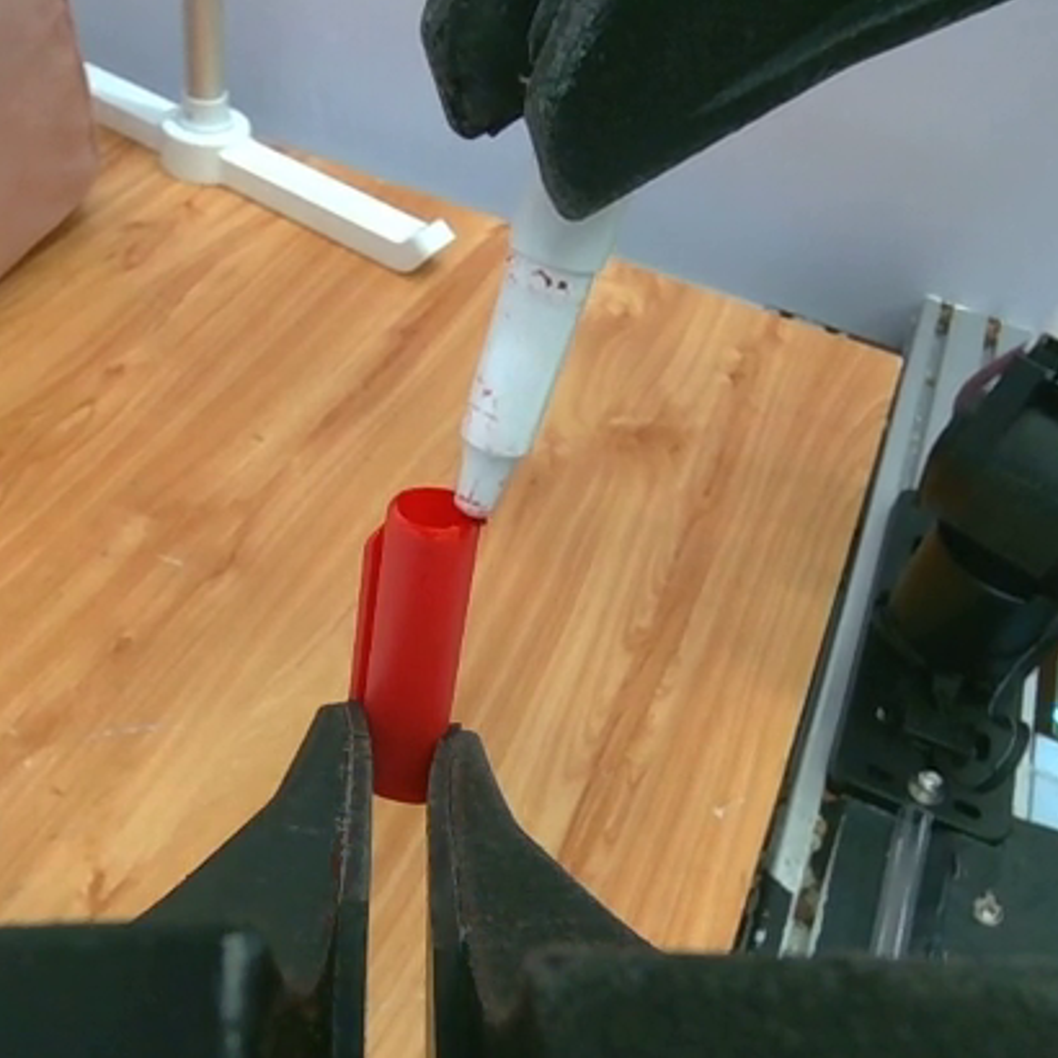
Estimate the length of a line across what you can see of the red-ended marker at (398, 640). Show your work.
Physical span ≈ 1.3 cm
Endpoints: (357, 634), (461, 651)
Apparent span = √((461 − 357)² + (651 − 634)²) = 105 px
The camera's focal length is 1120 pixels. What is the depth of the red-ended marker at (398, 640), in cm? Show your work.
Distance = focal length × physical span ÷ apparent span = 1120 × 1.3 ÷ 105 = 13.9 cm
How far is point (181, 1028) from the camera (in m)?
0.035
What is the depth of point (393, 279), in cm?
65.4
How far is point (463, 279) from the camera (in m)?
0.663
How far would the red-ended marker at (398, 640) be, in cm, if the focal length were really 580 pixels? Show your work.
Distance = focal length × physical span ÷ apparent span = 580 × 1.3 ÷ 105 = 7.2 cm
